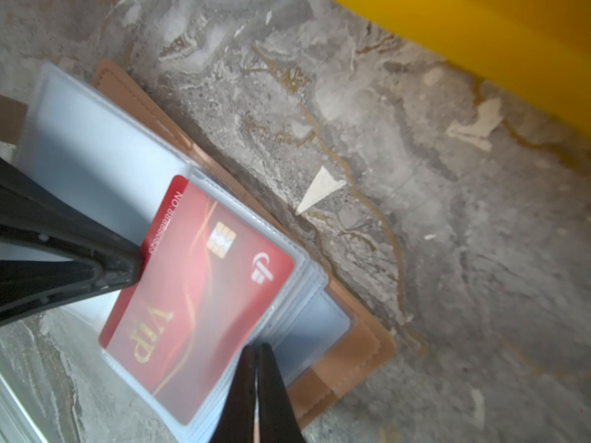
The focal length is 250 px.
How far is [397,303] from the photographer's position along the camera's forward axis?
92 millimetres

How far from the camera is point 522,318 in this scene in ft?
0.282

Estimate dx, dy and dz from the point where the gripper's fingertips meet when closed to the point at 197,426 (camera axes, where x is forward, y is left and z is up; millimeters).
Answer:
(5, 27, -30)

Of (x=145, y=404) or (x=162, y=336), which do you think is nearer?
(x=162, y=336)

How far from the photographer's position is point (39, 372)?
0.141 metres

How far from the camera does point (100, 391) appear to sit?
130mm

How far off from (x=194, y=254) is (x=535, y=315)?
0.356 feet

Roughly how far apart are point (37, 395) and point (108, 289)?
0.147m

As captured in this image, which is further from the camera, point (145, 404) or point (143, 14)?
point (145, 404)

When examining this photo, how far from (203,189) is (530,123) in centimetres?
10.0

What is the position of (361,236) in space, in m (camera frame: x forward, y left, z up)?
(0.092, -0.022, -0.005)

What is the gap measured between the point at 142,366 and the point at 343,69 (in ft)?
0.435

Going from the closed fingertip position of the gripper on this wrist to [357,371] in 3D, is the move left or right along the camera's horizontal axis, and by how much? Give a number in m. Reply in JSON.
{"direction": "right", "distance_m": 0.036}

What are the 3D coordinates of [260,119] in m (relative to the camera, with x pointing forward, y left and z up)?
(0.095, 0.014, 0.037)

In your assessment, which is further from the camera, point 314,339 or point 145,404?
point 145,404

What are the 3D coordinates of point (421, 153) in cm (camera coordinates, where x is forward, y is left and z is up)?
(8.6, -3.9, 2.0)

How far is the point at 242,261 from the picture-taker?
0.086 metres

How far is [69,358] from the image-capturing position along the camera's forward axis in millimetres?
133

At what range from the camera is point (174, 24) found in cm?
9.7

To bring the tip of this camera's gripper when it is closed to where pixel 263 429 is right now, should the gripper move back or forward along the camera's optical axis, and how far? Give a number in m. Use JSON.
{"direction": "back", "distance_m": 0.035}

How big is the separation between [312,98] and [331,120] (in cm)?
1.0

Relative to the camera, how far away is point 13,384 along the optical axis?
0.489ft

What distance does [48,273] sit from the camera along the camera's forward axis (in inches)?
3.04

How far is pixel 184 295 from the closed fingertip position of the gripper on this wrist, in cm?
3.7

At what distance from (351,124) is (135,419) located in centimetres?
17.5
